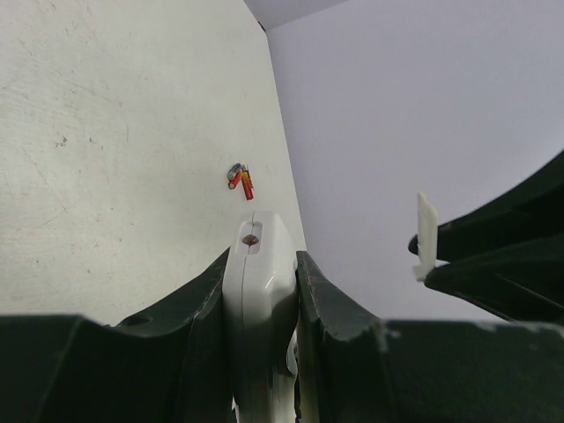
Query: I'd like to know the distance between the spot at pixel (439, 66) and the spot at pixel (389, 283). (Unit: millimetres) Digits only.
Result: 499
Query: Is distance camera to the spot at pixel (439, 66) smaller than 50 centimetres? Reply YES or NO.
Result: NO
